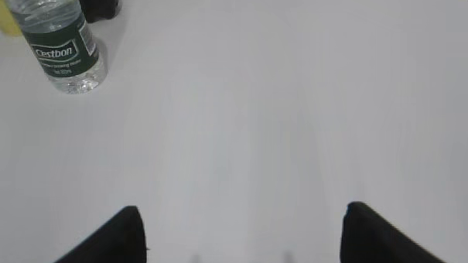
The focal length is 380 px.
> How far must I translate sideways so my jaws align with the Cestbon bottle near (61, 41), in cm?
Left: 15.5 cm.
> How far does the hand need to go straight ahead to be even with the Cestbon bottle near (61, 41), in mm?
248 mm.
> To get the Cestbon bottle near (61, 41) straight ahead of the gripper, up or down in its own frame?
Up.
